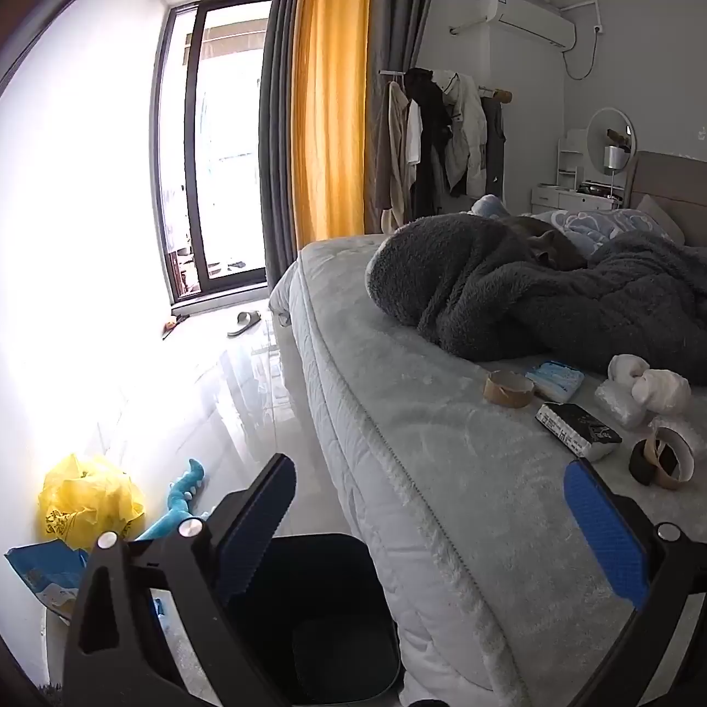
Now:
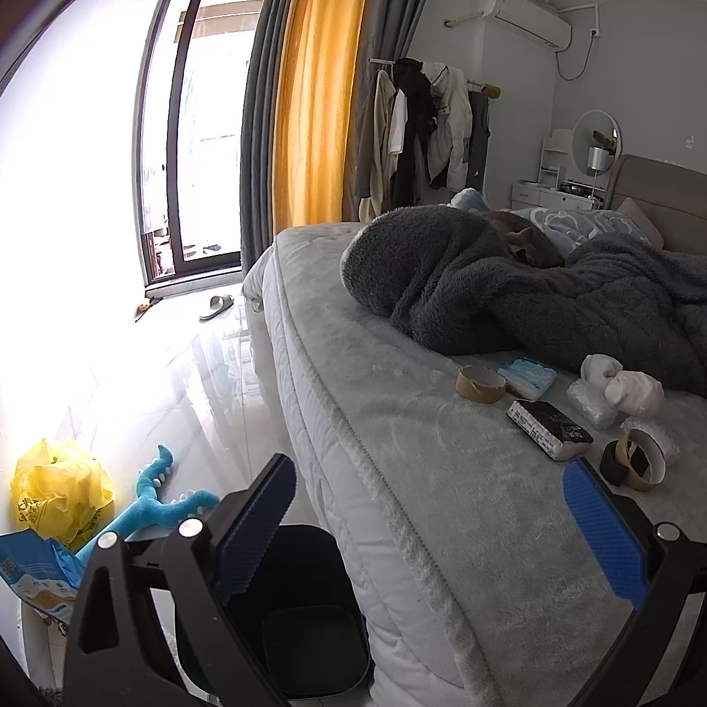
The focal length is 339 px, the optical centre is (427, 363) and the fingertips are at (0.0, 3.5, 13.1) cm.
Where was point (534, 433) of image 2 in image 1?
[563, 435]
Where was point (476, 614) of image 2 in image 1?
[505, 616]
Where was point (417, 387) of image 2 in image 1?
[446, 394]
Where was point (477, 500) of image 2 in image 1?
[507, 503]
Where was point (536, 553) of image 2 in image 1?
[566, 554]
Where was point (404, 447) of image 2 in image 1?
[434, 454]
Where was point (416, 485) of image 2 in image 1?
[446, 490]
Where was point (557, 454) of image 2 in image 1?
[587, 455]
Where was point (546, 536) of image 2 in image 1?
[575, 537]
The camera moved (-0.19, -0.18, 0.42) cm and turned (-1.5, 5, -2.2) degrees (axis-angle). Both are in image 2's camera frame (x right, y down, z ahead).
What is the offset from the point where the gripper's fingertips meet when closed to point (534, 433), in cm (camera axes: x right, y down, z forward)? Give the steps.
Same point in image 1: (563, 435)
Lens distortion: small
Without the rotation = (563, 435) rotated by (1.5, -5, 2.2) degrees = (527, 428)
Parallax in x = 527 - 534 = -7 px, too small to triangulate
Estimated depth ≈ 28.5 cm
Right of the camera ≈ 9.4 cm
Down from the camera ≈ 6.2 cm
From the fingertips = (right, down, depth) - fingertips = (9.4, 6.2, 28.5) - (0.0, 3.5, 13.1) = (9.4, 2.7, 15.4) cm
Would the fingertips close on that exact spot? no
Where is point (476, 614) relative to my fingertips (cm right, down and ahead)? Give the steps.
Same point in image 1: (505, 616)
Lens distortion: too large to triangulate
Estimated depth ≈ 16.2 cm
Right of the camera ≈ 2.9 cm
Down from the camera ≈ 15.2 cm
From the fingertips = (right, down, depth) - fingertips = (2.9, 15.2, 16.2) - (0.0, 3.5, 13.1) = (2.9, 11.7, 3.1) cm
Would the fingertips close on that exact spot? no
